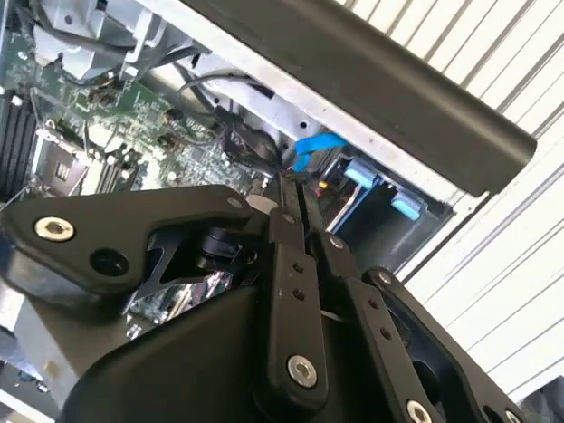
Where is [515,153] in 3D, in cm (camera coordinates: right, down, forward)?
(11.0, -2.7, 16.7)

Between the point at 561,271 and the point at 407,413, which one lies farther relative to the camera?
the point at 561,271

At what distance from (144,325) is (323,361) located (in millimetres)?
469

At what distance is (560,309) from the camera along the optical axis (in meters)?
0.37

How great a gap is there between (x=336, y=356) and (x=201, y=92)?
0.32m

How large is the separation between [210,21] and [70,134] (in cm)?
29.3

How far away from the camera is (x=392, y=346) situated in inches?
3.18

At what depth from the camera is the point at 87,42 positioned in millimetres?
224

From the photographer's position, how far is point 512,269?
0.37 m

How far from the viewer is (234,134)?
1.128 feet

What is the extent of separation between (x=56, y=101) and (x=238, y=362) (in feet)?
1.34

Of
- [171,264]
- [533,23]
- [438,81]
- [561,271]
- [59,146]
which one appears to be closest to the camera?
[171,264]

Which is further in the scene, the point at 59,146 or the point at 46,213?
the point at 59,146

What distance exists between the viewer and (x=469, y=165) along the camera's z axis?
172mm

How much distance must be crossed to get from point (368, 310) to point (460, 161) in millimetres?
116

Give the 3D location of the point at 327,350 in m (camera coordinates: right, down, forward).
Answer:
(0.010, 0.032, 0.082)

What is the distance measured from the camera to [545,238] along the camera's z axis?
345mm

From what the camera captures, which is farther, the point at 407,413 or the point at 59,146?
the point at 59,146

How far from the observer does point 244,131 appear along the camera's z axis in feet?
1.12

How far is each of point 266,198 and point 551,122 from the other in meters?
0.30

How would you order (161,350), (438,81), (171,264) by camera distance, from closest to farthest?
(161,350)
(171,264)
(438,81)

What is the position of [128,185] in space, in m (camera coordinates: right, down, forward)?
(-0.169, -0.029, 0.392)

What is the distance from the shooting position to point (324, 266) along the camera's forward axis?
11.3 centimetres
